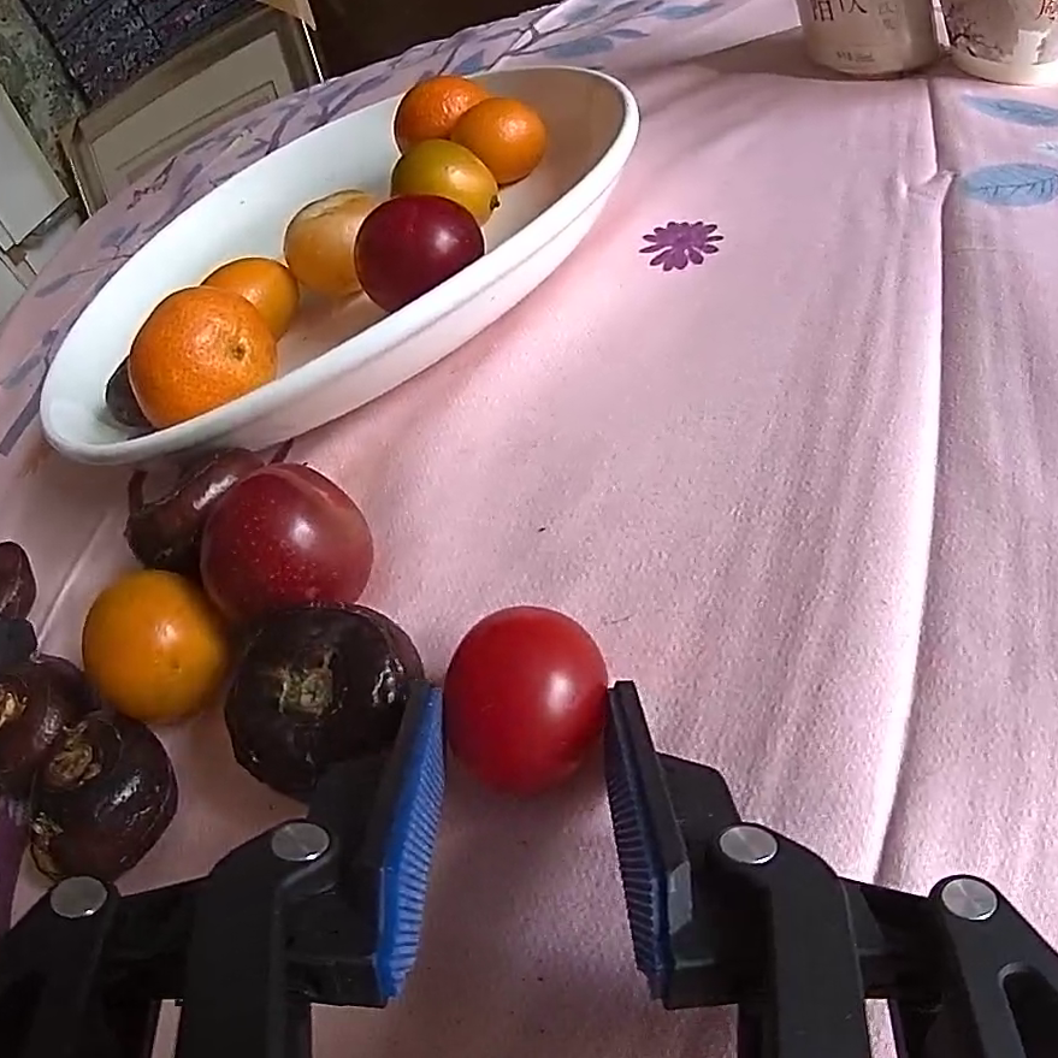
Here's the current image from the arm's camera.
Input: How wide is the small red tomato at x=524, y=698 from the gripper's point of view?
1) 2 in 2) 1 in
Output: 2)
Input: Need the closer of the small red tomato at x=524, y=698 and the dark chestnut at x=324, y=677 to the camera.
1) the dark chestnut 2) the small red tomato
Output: 2)
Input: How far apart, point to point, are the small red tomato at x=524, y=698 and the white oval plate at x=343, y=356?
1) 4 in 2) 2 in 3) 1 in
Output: 1)
